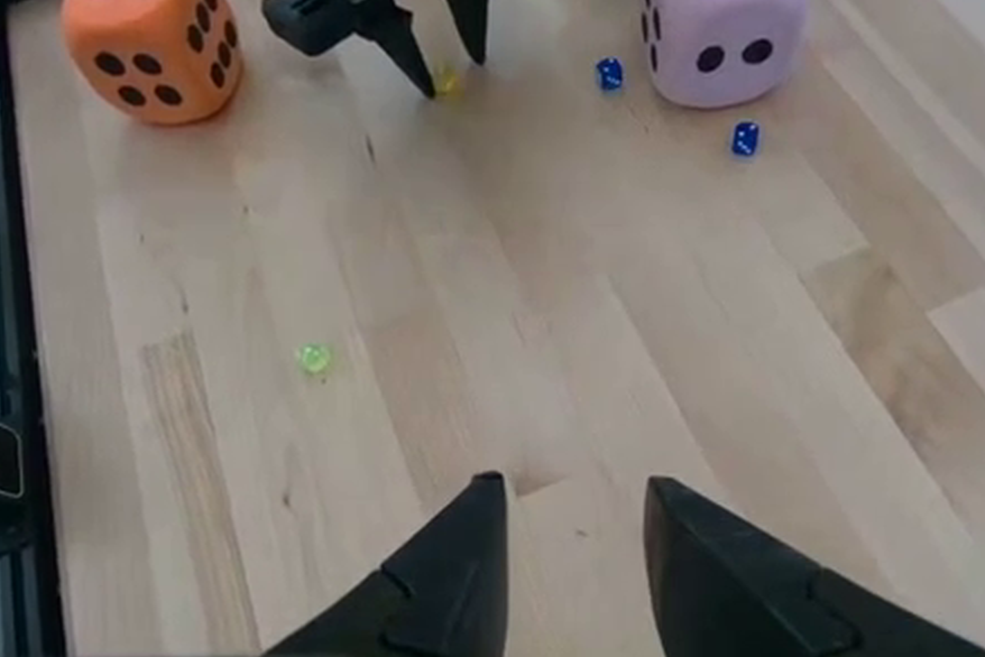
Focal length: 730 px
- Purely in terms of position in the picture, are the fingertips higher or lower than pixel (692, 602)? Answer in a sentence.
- The fingertips are higher in the picture.
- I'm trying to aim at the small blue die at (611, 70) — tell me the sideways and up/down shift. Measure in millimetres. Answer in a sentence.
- The in-plane displacement between the gripper axis and the small blue die at (611, 70) amounts to 51 mm to the right and 80 mm up.
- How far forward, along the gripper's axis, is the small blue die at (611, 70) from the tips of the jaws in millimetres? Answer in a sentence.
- The approach-axis offset between the TCP and the small blue die at (611, 70) is 410 mm.
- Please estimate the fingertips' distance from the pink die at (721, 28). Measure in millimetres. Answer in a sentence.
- The pink die at (721, 28) sits 374 mm from the gripper's fingertips.
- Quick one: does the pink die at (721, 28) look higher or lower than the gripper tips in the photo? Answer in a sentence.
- In the photo, the pink die at (721, 28) appears higher than the gripper tips.
